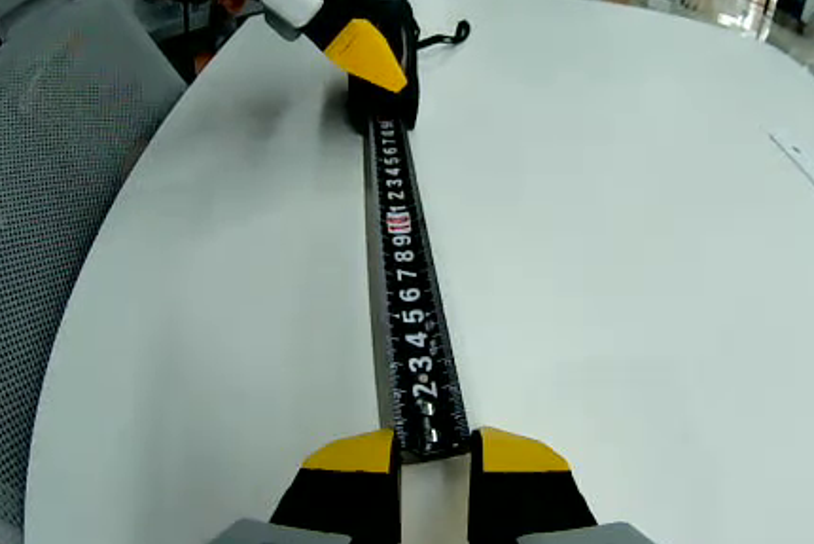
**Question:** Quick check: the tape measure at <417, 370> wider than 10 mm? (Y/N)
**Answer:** Y.

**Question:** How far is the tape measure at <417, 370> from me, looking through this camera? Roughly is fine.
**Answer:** 0.13 m.

